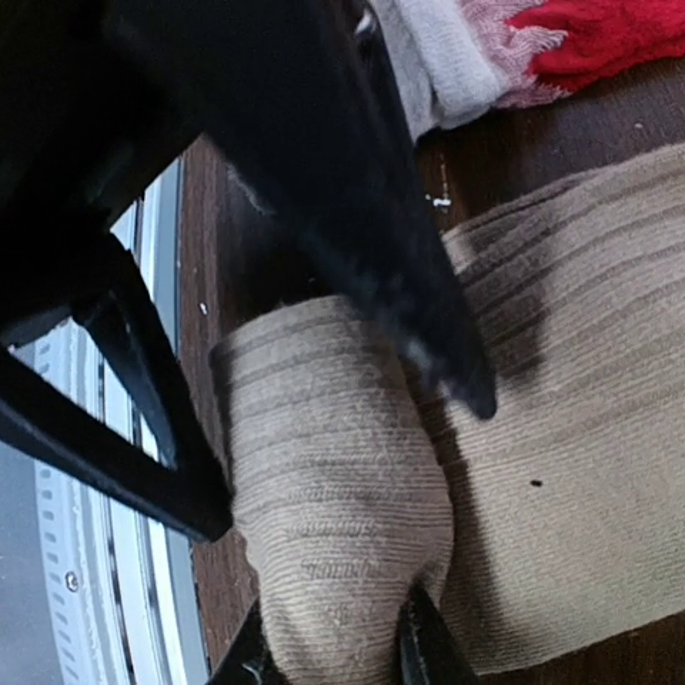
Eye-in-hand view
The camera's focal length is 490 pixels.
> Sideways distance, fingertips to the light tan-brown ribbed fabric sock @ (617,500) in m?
0.044 m right
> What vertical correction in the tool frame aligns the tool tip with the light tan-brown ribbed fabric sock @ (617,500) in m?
0.036 m up
